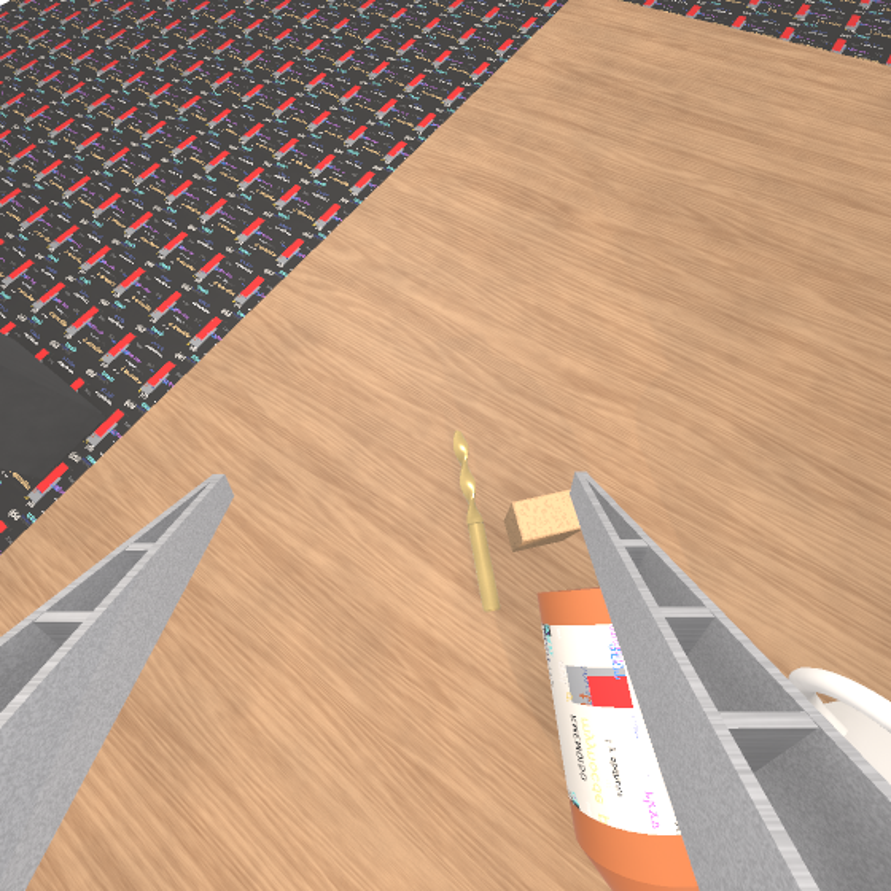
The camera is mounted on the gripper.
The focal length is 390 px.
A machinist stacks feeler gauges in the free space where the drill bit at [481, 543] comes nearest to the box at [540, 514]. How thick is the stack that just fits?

0.013 meters

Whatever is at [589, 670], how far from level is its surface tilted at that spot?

37 degrees

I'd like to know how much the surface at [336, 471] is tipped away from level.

0 degrees

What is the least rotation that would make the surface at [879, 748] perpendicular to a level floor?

0 degrees

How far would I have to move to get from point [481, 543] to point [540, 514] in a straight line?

0.054 meters

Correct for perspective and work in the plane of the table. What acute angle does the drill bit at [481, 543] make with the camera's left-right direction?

81 degrees

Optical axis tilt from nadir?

21 degrees

